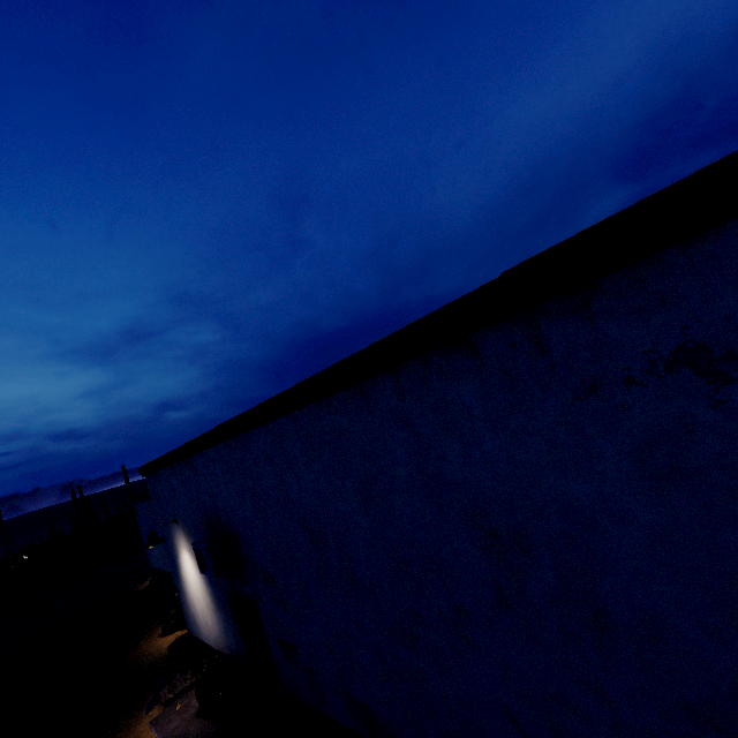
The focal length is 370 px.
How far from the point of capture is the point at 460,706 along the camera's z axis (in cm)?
334

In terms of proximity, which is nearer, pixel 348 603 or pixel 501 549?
pixel 501 549

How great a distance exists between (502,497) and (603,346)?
1.28 m

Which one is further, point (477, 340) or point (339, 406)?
point (339, 406)

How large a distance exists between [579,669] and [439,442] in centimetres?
177

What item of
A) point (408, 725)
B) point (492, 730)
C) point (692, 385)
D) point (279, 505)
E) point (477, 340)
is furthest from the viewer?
point (279, 505)

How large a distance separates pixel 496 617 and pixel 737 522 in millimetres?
1810

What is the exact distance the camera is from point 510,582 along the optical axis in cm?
279

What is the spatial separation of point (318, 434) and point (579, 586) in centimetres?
268

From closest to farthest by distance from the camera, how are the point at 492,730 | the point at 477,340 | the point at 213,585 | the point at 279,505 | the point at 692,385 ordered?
the point at 692,385 → the point at 477,340 → the point at 492,730 → the point at 279,505 → the point at 213,585

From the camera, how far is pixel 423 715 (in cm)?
370

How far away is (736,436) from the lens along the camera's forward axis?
1.80m

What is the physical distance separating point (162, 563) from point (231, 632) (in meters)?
11.8

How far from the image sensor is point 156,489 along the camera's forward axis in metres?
9.05

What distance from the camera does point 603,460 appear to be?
7.28 ft

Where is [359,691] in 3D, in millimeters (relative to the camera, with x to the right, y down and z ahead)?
(-117, 3862, 4422)

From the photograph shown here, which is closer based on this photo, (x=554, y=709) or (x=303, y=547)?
(x=554, y=709)

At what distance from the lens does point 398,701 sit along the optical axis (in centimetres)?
394

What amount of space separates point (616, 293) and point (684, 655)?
2.09 meters

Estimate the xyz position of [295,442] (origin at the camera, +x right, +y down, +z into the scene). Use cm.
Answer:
(-89, 89, 448)

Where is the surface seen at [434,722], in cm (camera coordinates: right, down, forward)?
(64, 346, 361)

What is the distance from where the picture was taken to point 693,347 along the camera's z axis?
186 centimetres

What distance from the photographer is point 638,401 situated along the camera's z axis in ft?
6.73
